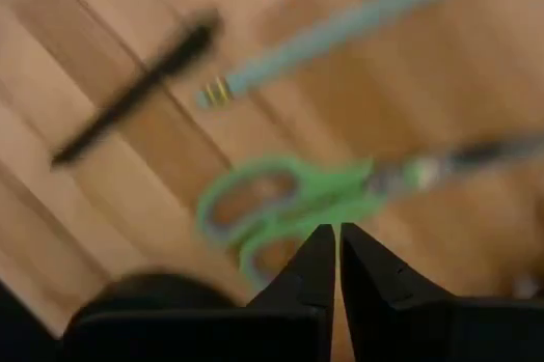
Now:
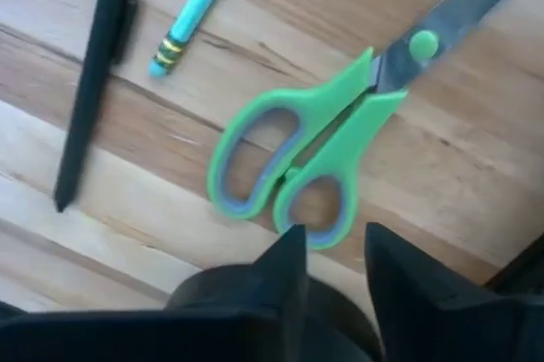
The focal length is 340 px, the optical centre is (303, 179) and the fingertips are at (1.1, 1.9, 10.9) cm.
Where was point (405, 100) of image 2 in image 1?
[380, 210]
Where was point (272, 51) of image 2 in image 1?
[298, 128]
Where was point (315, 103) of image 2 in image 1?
[314, 182]
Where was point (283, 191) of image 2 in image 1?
[258, 237]
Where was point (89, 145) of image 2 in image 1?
[109, 127]
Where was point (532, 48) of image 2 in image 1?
[482, 209]
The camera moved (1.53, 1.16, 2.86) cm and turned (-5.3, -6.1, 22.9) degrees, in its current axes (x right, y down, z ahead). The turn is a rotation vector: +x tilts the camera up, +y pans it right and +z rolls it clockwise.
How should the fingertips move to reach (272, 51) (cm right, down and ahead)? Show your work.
Match in image 1: (298, 128)
Lens distortion: small
Without the rotation = (298, 128) rotated by (5.3, 6.1, -22.9) degrees = (307, 95)
Disparity in y = 95 - 51 = 44 px
Pixels from centre = 95 - 179 = -84 px
Depth = (focal length * move down - pixels from centre * move ahead) / disparity = (340 * 1.16 - (-84) * 2.86) / 44 = (394.4 - (-240.24)) / 44 = 634.64 / 44 = 14.4 cm
Right of the camera = (x - centre x) * depth / focal length = (272 - 303) * 14.4 / 340 = -1.3 cm
Down from the camera = (y - centre y) * depth / focal length = (51 - 179) * 14.4 / 340 = -5.4 cm
Offset = (right, down, depth) - fingertips = (-1.3, -5.4, 14.4) - (1.1, 1.9, 10.9) = (-2.4, -7.3, 3.5) cm
Would closing now pinch that exact spot? no
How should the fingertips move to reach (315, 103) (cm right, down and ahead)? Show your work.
Match in image 1: (314, 182)
Lens distortion: small
Without the rotation = (314, 182) rotated by (5.3, 6.1, -22.9) degrees = (344, 139)
Disparity in y = 139 - 103 = 36 px
Pixels from centre = 139 - 179 = -40 px
Depth = (focal length * move down - pixels from centre * move ahead) / disparity = (340 * 1.16 - (-40) * 2.86) / 36 = (394.4 - (-114.4)) / 36 = 508.8 / 36 = 14.1 cm
Right of the camera = (x - centre x) * depth / focal length = (315 - 303) * 14.1 / 340 = 0.5 cm
Down from the camera = (y - centre y) * depth / focal length = (103 - 179) * 14.1 / 340 = -3.2 cm
Offset = (right, down, depth) - fingertips = (0.5, -3.2, 14.1) - (1.1, 1.9, 10.9) = (-0.6, -5.1, 3.2) cm
Would closing now pinch that exact spot? no
